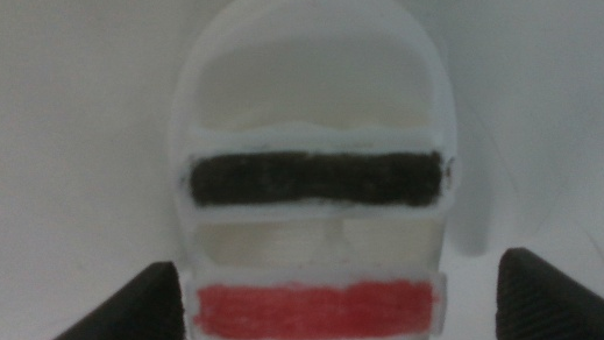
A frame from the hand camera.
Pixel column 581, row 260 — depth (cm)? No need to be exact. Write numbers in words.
Thirteen centimetres
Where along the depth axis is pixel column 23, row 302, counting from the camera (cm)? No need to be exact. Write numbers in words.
Thirteen centimetres
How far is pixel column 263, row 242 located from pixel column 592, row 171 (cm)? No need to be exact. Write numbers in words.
Eight centimetres
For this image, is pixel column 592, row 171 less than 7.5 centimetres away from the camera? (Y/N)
N
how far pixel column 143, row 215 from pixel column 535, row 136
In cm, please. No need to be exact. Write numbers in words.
Nine centimetres
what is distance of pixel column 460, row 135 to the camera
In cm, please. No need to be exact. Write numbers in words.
Twelve centimetres
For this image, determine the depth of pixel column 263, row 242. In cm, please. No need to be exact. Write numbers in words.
Eleven centimetres
